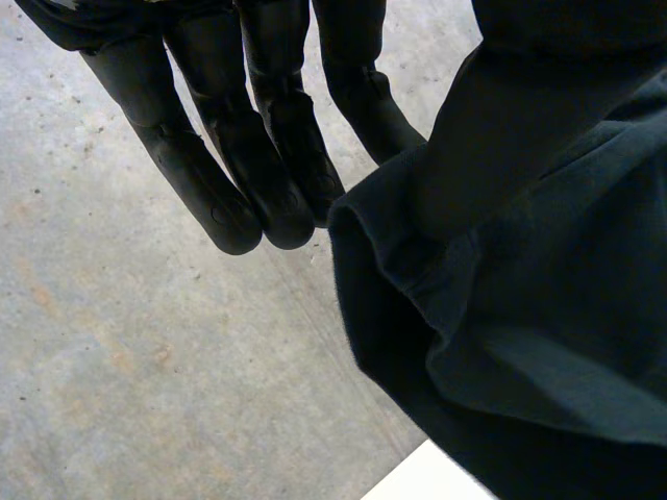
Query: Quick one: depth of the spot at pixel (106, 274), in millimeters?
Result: Looks like 661 mm.
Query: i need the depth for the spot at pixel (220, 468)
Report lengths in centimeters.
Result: Looks like 66.8 cm.
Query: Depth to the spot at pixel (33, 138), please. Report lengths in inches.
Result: 25.8 in, roughly.
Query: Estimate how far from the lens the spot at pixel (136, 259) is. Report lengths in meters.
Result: The spot at pixel (136, 259) sits about 0.676 m away.
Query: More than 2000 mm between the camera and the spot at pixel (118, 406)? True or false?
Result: false
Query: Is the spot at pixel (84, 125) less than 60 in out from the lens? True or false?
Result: true
